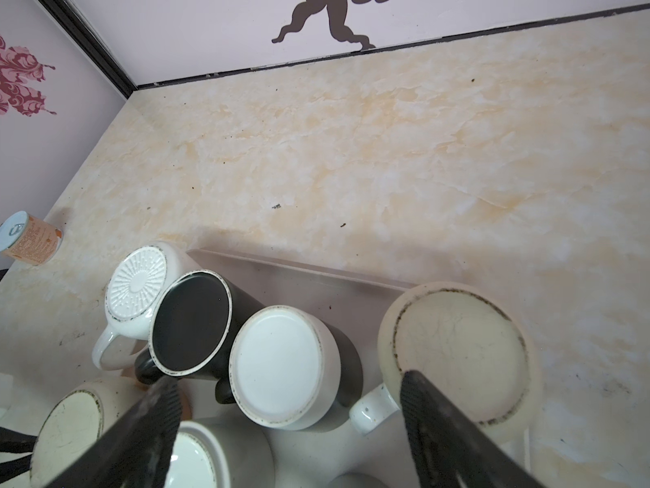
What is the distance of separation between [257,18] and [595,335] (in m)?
0.619

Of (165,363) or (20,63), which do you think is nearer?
(165,363)

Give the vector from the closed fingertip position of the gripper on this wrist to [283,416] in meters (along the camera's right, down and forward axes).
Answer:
(-0.012, 0.049, 0.069)

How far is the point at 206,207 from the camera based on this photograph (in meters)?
0.397

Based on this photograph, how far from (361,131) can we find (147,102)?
54.9 centimetres

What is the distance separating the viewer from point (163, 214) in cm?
41.4

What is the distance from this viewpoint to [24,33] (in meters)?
0.468

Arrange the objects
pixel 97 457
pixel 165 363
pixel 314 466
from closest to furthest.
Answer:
1. pixel 97 457
2. pixel 165 363
3. pixel 314 466

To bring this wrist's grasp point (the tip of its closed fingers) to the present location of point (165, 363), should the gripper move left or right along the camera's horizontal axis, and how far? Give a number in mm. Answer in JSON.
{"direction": "left", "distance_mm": 110}

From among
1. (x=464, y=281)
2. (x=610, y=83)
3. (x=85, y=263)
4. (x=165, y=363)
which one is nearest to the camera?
(x=165, y=363)

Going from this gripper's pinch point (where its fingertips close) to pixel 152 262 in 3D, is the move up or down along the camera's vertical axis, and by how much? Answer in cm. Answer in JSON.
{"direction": "up", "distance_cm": 2.9}

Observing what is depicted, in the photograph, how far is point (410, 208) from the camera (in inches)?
12.66

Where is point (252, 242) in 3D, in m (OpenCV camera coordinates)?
(-0.097, -0.002, 0.350)

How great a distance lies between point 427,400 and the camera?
8.5 centimetres

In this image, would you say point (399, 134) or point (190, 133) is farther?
point (190, 133)

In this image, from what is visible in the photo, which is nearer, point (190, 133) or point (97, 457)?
point (97, 457)

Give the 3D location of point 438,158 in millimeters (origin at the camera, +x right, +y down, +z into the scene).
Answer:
(130, -95, 340)

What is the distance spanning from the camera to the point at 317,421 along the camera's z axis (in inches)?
7.22

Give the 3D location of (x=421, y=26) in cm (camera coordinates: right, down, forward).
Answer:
(15.3, -33.0, 45.2)

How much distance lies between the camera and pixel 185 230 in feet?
1.272

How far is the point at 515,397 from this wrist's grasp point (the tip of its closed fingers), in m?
0.125

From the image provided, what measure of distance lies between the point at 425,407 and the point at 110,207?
0.575 m

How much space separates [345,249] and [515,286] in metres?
0.155

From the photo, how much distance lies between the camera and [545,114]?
1.093 feet

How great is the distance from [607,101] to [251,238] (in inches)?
16.31

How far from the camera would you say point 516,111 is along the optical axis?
1.127 ft

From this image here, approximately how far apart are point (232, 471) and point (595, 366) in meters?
0.270
